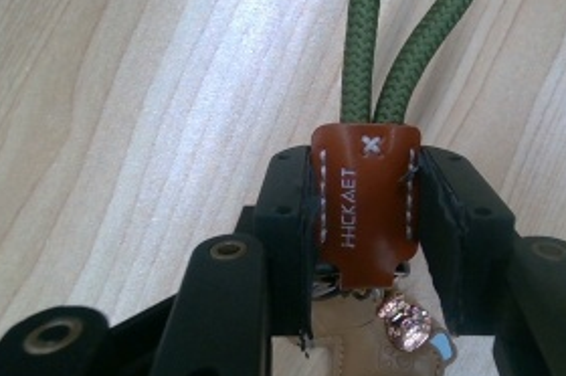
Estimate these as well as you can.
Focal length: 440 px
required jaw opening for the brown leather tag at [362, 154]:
2.0 centimetres
